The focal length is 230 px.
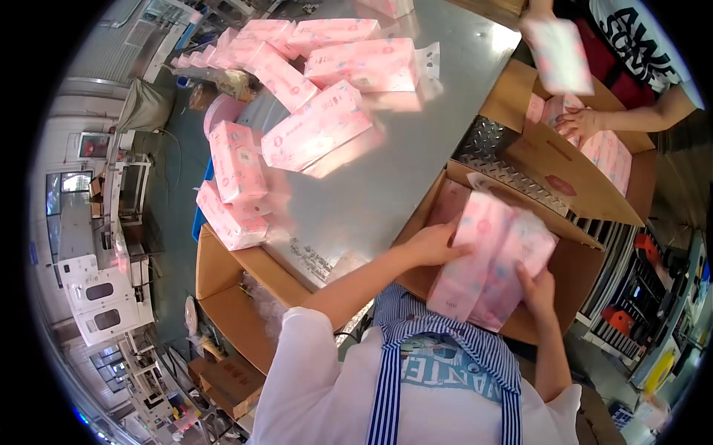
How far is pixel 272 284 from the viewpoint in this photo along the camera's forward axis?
54.6 cm

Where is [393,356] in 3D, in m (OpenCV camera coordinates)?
(0.019, 0.154, 0.251)

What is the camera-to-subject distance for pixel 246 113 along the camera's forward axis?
1.888 meters

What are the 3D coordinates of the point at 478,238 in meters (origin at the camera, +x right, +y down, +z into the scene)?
(0.177, 0.012, 0.378)

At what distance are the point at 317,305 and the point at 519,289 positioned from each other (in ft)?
1.194

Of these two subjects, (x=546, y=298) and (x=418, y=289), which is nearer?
(x=546, y=298)

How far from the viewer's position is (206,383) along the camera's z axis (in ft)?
5.070

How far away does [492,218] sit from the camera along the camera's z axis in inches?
14.42

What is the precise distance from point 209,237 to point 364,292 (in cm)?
63.5

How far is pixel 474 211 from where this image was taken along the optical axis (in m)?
0.379

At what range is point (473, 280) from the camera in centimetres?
39.2

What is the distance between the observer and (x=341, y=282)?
363mm

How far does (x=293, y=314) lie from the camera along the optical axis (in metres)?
0.289

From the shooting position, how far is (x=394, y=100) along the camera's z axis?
0.545 metres

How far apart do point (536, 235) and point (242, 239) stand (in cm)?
67.5

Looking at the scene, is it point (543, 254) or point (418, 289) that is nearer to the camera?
point (543, 254)

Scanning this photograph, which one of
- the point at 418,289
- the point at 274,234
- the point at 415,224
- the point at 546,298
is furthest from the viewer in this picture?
the point at 274,234

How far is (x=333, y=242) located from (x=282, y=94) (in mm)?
407

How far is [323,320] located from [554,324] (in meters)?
0.389

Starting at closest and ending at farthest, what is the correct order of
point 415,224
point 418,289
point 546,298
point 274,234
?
point 546,298 < point 418,289 < point 415,224 < point 274,234

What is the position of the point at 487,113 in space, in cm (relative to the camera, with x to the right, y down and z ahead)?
(28.9, -31.1, 49.6)

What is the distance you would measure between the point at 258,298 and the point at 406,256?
2.704 ft

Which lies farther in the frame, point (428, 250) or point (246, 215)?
point (246, 215)
